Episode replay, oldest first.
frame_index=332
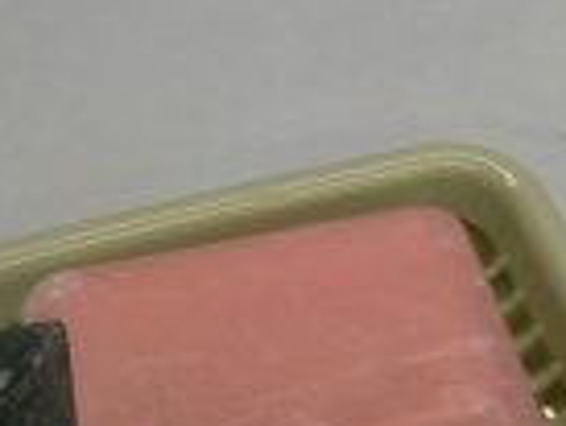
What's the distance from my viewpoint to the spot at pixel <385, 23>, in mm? approx. 254 mm
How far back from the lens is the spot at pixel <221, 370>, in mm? approx. 137 mm
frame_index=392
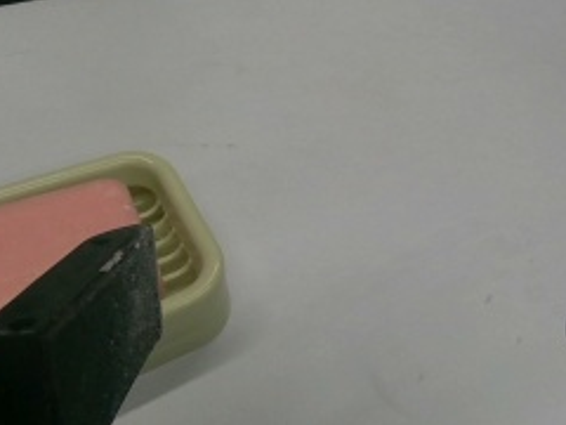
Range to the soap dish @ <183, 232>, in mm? approx. 208 mm
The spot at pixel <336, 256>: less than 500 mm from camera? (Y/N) Y
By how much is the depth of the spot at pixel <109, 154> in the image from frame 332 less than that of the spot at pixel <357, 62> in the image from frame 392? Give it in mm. 113 mm
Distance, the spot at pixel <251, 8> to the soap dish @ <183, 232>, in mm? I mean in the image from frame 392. approx. 225 mm
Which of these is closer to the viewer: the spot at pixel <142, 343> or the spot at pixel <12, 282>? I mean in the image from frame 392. the spot at pixel <142, 343>
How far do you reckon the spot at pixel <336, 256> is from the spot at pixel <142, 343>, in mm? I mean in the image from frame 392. approx. 161 mm
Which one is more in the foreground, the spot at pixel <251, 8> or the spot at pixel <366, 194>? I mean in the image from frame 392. the spot at pixel <366, 194>
